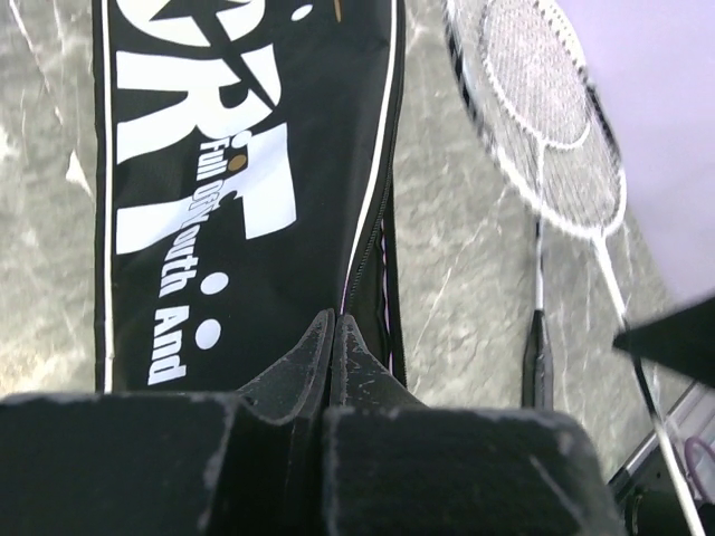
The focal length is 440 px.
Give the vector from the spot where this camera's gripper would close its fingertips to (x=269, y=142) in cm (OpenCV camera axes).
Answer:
(-4.0, -8.6, 8.3)

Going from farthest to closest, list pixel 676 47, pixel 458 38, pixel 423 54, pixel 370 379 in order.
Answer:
pixel 676 47 > pixel 458 38 > pixel 423 54 > pixel 370 379

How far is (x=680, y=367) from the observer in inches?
10.41

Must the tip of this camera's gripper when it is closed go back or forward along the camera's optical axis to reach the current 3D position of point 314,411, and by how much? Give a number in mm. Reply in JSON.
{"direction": "back", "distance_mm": 79}

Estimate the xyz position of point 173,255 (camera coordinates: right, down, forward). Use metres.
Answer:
(-0.098, -0.008, 0.236)

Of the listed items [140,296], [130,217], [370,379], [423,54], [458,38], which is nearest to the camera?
[370,379]

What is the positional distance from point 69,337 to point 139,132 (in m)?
0.130

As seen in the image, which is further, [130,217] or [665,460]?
[665,460]

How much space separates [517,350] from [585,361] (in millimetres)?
103

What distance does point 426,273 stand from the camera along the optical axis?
1.272ft

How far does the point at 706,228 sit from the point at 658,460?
29.4 cm

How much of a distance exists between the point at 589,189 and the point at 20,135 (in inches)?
22.48

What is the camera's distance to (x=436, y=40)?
1.529 ft

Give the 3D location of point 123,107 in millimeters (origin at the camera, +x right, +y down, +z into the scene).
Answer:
(-147, -103, 274)

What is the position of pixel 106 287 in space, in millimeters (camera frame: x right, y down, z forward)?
(-147, 10, 256)

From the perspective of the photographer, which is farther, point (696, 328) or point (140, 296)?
point (696, 328)

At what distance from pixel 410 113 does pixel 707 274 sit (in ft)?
1.498

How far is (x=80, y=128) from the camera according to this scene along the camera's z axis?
0.278 meters

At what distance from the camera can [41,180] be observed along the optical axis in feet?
0.858

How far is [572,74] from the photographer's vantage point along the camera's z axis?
1.929 feet

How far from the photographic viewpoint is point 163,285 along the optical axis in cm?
22.9

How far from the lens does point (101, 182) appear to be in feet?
0.896

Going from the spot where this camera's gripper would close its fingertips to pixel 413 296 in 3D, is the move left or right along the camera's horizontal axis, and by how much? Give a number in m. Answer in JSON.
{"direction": "right", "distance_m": 0.055}

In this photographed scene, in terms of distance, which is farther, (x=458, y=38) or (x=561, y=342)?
(x=458, y=38)

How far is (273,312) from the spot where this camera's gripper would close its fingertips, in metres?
0.041

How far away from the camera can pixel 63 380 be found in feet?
0.802

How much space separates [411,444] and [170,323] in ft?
0.673
